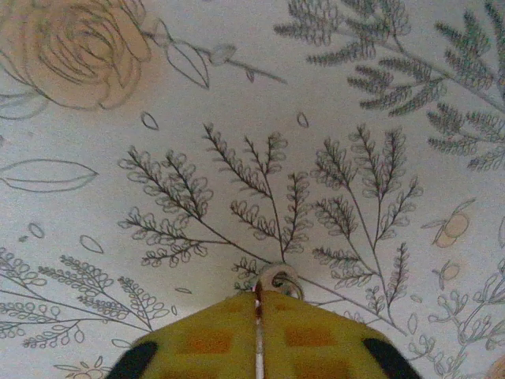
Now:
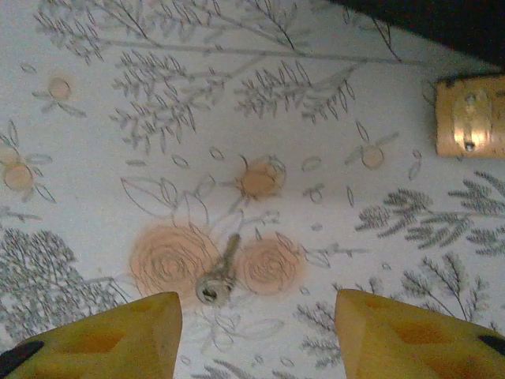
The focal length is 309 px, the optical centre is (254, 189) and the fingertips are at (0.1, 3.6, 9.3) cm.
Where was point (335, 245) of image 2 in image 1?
[230, 48]
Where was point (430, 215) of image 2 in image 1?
[399, 51]
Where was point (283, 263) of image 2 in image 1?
[117, 46]
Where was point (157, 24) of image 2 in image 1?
out of view
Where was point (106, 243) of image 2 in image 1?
out of view
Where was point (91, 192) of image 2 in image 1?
out of view
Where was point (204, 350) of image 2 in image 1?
out of view
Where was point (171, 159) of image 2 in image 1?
out of view
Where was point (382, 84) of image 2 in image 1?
out of view
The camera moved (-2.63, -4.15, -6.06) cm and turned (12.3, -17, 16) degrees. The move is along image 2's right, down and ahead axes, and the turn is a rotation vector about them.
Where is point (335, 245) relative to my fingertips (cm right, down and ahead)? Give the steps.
Match in image 1: (230, 48)
Lens distortion: small
Without the rotation = (230, 48) rotated by (-12.3, 17, -16) degrees = (293, 120)
Disparity in y = 120 - 245 = -125 px
Pixels from centre = 120 - 189 = -69 px
Depth = (focal length · move down - pixels from centre · move ahead) / disparity = (309 · (-4.15) - (-69) · (-6.06)) / (-125) = (-1282.35 - 418.14) / (-125) = -1700.49 / (-125) = 13.6 cm
Right of the camera = (x - centre x) · depth / focal length = (335 - 254) · 13.6 / 309 = 3.6 cm
Down from the camera = (y - centre y) · depth / focal length = (245 - 189) · 13.6 / 309 = 2.5 cm
From the fingertips = (right, down, depth) - fingertips = (3.6, 2.5, 13.6) - (0.1, 3.6, 9.3) = (3.5, -1.1, 4.3) cm
Would closing now pinch that exact spot? no
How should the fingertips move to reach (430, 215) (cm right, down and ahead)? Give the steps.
Match in image 1: (399, 51)
Lens distortion: small
Without the rotation = (399, 51) rotated by (-12.3, 17, -16) degrees = (468, 57)
Disparity in y = 57 - 215 = -158 px
Pixels from centre = 57 - 189 = -132 px
Depth = (focal length · move down - pixels from centre · move ahead) / disparity = (309 · (-4.15) - (-132) · (-6.06)) / (-158) = (-1282.35 - 799.92) / (-158) = -2082.27 / (-158) = 13.2 cm
Right of the camera = (x - centre x) · depth / focal length = (430 - 254) · 13.2 / 309 = 7.5 cm
Down from the camera = (y - centre y) · depth / focal length = (215 - 189) · 13.2 / 309 = 1.1 cm
From the fingertips = (right, down, depth) - fingertips = (7.5, 1.1, 13.2) - (0.1, 3.6, 9.3) = (7.4, -2.5, 3.9) cm
Would closing now pinch that exact spot? no
